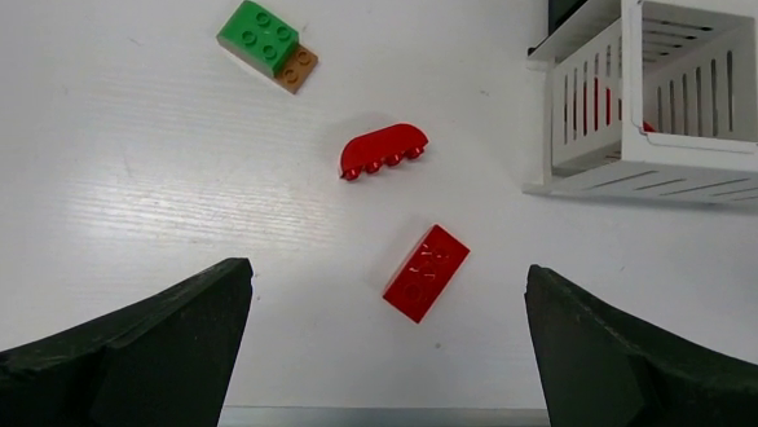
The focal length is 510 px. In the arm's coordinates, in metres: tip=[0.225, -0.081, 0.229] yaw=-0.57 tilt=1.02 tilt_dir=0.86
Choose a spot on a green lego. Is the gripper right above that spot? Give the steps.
Green lego: at (252, 34)
Spot straight below the gripper: (332, 275)
Error right in the picture ≈ -0.058 m
Error up in the picture ≈ 0.156 m
Picture right, in the arm's axes = (cos(yaw), sin(yaw)) = (cos(-0.57), sin(-0.57)) = (0.842, -0.540)
Picture up, in the arm's axes = (-sin(yaw), cos(yaw)) = (0.540, 0.842)
Move = error right * picture right + error up * picture up = -0.058 * (0.842, -0.540) + 0.156 * (0.540, 0.842) = (0.035, 0.163) m
New position = tip + move = (0.225, -0.081) + (0.035, 0.163) = (0.260, 0.082) m
Length of the move = sqrt(0.035^2 + 0.163^2) = 0.167 m
Lined up (within 0.02 m)? 0.167 >= 0.02, so no
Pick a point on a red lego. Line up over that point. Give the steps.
Red lego: at (439, 256)
Spot straight below the gripper: (332, 275)
Error right in the picture ≈ 0.072 m
Error up in the picture ≈ 0.013 m
Picture right, in the arm's axes = (cos(yaw), sin(yaw)) = (cos(-0.57), sin(-0.57)) = (0.842, -0.540)
Picture up, in the arm's axes = (-sin(yaw), cos(yaw)) = (0.540, 0.842)
Move = error right * picture right + error up * picture up = 0.072 * (0.842, -0.540) + 0.013 * (0.540, 0.842) = (0.068, -0.028) m
New position = tip + move = (0.225, -0.081) + (0.068, -0.028) = (0.293, -0.109) m
Length of the move = sqrt(0.068^2 + (-0.028)^2) = 0.074 m
Lined up to begin with (within 0.02 m)? 0.074 >= 0.02, so no
